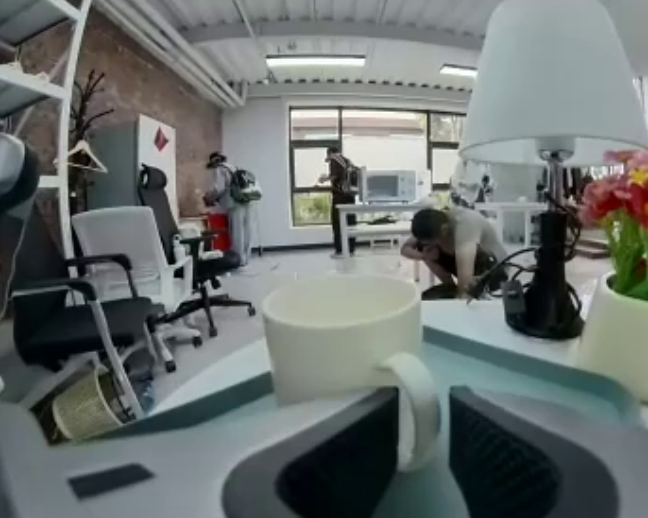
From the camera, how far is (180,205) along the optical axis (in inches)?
145.56

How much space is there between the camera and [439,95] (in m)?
4.385

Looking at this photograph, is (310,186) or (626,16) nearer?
(626,16)

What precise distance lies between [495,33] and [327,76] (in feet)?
16.075

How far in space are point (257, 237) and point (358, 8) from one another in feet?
12.643

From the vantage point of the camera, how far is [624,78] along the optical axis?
0.414ft

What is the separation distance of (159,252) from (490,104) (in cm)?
166.2

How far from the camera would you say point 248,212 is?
12.575 feet

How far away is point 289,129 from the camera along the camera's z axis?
4884 millimetres

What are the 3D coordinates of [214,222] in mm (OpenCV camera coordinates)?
(-1438, -463, 3800)

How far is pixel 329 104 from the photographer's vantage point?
15.435 feet

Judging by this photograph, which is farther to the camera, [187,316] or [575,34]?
[187,316]

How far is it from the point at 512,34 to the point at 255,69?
4.823 metres

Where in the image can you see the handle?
(420, 409)

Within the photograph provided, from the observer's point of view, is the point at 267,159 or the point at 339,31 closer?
the point at 339,31

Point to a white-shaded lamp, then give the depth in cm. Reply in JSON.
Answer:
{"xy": [552, 106], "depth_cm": 15.8}

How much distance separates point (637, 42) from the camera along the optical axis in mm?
1442

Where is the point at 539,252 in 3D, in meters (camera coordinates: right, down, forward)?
(0.227, -0.006, 0.246)

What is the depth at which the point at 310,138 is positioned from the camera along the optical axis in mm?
4925
